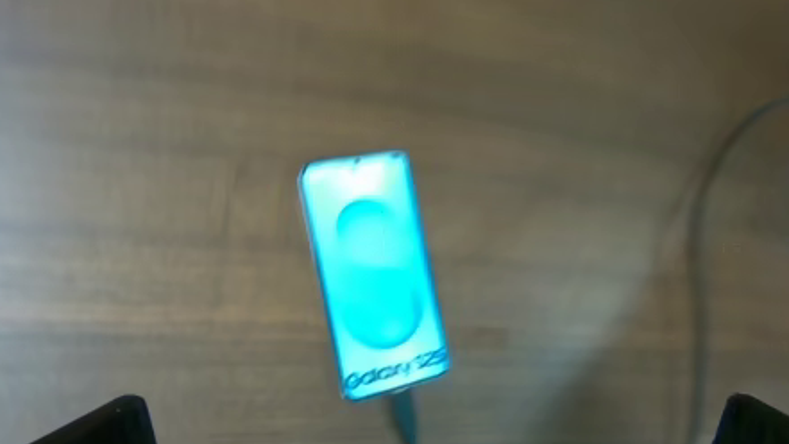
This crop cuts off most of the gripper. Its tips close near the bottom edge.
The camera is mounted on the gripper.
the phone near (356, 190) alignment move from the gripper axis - 5.1 centimeters to the left and 7.0 centimeters down
